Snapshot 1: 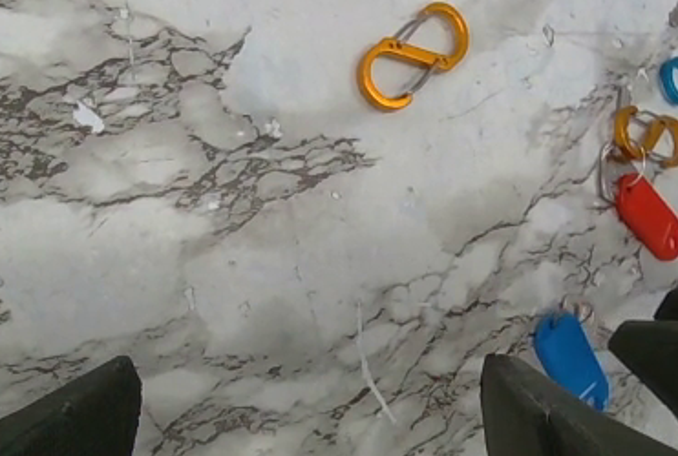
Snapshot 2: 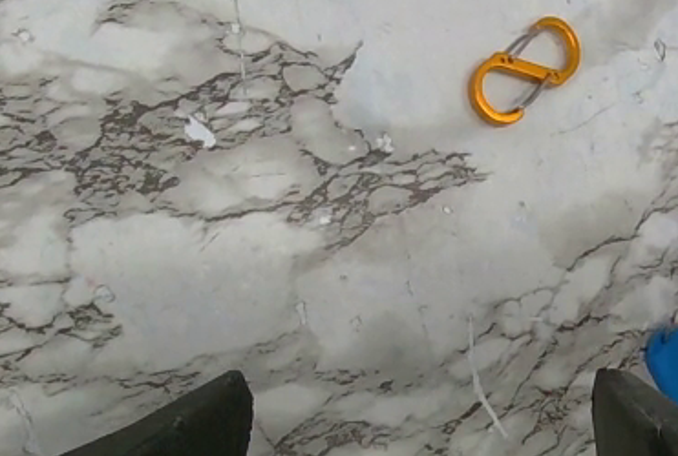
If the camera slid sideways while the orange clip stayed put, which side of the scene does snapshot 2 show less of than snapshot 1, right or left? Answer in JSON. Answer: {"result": "right"}
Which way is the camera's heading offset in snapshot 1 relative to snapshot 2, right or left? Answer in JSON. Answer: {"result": "right"}
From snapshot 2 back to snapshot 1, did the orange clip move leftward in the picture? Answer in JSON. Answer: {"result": "yes"}
